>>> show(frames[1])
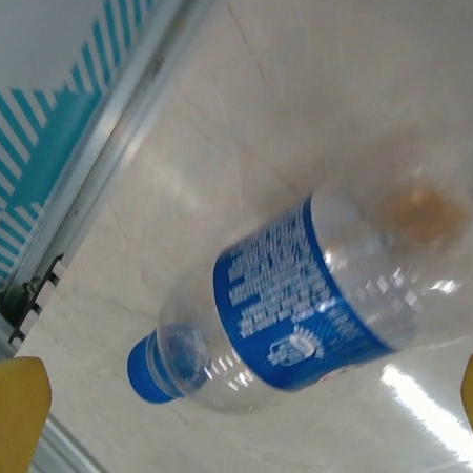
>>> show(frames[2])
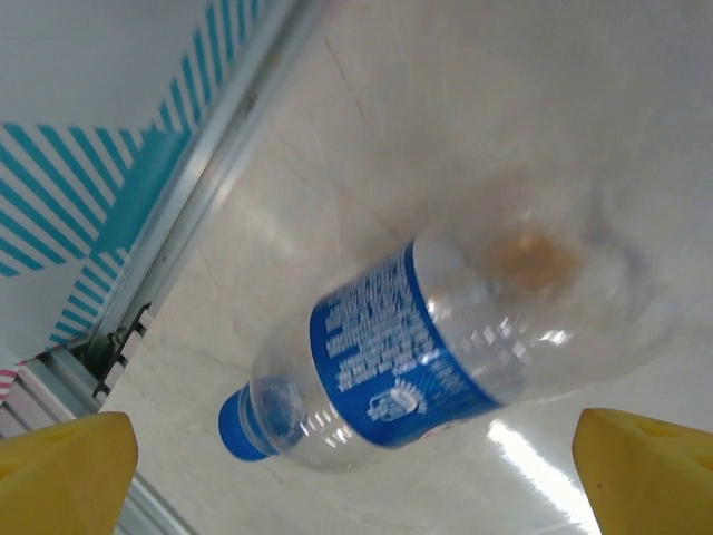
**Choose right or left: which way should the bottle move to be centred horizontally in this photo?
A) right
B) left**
B) left

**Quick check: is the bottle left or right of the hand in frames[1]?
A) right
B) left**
A) right

